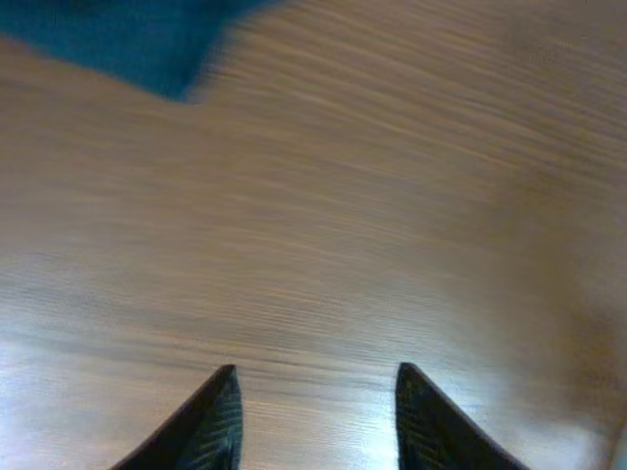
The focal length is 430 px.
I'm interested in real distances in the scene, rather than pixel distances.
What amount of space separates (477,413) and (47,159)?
0.301 m

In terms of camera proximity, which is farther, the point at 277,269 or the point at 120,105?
the point at 277,269

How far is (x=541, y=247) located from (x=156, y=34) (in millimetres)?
241

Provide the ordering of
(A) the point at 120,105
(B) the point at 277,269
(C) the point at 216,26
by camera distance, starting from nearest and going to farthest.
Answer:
(C) the point at 216,26
(A) the point at 120,105
(B) the point at 277,269

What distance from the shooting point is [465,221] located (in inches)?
9.84

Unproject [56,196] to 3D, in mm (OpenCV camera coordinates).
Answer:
(-133, -20, 222)

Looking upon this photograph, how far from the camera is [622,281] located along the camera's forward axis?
0.272 metres

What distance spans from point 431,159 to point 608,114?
11.0 centimetres

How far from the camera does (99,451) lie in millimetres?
259

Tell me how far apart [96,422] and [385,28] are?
0.917 ft

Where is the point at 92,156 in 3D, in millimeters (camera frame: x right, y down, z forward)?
(-113, -41, 219)

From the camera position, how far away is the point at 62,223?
225 mm

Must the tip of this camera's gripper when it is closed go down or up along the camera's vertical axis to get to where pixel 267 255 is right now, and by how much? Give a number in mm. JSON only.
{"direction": "up", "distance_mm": 22}

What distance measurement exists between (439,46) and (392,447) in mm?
251

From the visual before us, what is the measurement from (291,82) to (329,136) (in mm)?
34

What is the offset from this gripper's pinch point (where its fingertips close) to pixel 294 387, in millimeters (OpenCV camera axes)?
(-13, 61, 168)

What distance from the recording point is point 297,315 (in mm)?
252

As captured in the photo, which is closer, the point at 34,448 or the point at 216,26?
the point at 216,26

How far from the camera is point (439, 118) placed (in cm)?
23.4

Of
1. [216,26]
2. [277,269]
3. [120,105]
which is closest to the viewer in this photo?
[216,26]

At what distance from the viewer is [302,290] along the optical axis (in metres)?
0.249

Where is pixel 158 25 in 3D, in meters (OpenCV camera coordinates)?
(-0.063, -0.086, 0.174)

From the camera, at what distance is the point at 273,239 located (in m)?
0.240

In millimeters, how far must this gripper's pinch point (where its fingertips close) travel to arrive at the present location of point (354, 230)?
155

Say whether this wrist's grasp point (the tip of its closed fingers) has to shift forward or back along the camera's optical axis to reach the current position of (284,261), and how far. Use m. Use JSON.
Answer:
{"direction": "forward", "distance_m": 0.148}

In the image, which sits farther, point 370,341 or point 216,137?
point 370,341

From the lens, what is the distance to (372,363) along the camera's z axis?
266 mm
